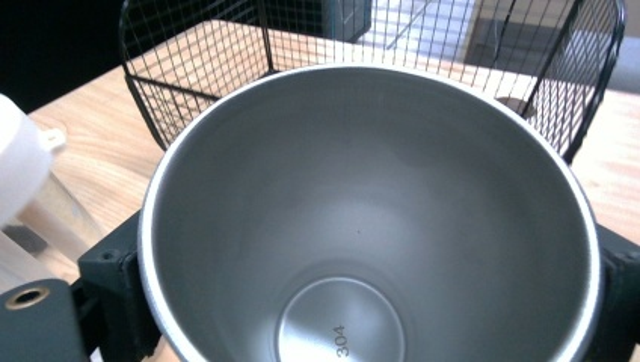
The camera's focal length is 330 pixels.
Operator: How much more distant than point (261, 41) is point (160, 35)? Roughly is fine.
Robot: 65 cm
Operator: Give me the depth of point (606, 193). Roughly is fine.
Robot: 29 cm
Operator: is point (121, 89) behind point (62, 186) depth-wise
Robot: yes
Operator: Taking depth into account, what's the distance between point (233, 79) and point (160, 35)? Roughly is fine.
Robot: 97 cm
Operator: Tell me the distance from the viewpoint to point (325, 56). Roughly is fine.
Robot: 50 cm
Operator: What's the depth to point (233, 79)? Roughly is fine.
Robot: 47 cm
